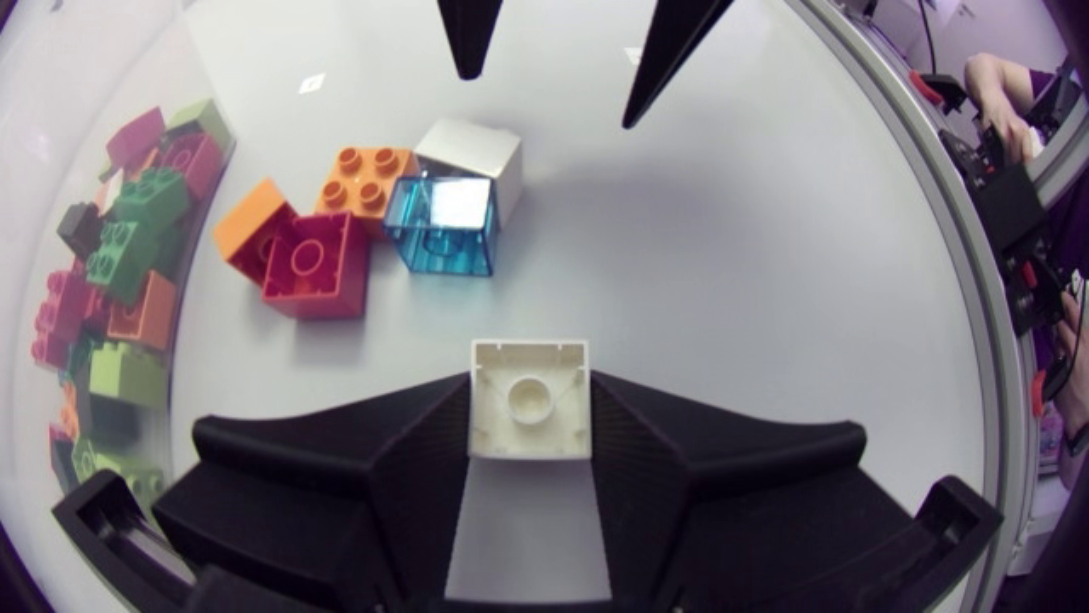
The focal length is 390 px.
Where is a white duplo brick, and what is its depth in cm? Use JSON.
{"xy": [530, 395], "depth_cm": 10.1}
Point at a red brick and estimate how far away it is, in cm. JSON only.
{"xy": [313, 266], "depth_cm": 12.2}
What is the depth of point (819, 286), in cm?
13.5
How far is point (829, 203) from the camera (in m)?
0.154
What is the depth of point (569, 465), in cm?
11.0
